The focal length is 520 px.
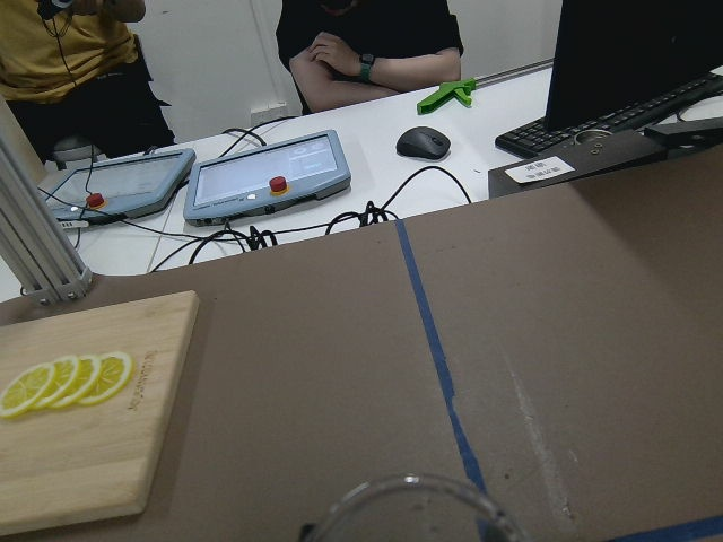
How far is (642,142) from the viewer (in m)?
0.73

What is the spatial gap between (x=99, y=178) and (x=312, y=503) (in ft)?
3.08

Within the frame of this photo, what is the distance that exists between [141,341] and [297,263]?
0.594 feet

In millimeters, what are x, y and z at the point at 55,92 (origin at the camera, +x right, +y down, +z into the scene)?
(-838, -485, 1423)

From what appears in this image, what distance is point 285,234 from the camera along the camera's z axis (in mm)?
835

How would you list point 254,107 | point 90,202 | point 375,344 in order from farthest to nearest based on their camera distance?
point 254,107 → point 90,202 → point 375,344

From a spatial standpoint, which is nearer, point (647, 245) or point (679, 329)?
point (679, 329)

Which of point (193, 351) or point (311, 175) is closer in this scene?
point (193, 351)

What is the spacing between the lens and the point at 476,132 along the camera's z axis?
1000mm

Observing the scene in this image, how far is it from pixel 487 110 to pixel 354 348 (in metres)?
0.77

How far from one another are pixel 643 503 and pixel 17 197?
60.1 centimetres

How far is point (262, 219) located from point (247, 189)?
7.8 cm

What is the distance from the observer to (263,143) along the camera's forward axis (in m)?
1.10

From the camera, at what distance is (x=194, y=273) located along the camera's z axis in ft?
2.00

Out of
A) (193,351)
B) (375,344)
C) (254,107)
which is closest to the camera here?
(375,344)

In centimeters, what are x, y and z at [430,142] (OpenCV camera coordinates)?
(12.4, -23.0, 94.9)

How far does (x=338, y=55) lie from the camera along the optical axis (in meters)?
1.30

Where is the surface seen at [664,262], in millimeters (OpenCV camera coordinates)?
(283, -6, 490)

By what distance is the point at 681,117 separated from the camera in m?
0.90

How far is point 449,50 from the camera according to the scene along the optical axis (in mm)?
1327

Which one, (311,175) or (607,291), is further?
(311,175)

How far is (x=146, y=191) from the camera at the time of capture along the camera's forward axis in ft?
3.25

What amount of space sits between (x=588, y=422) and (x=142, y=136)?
1.34 m
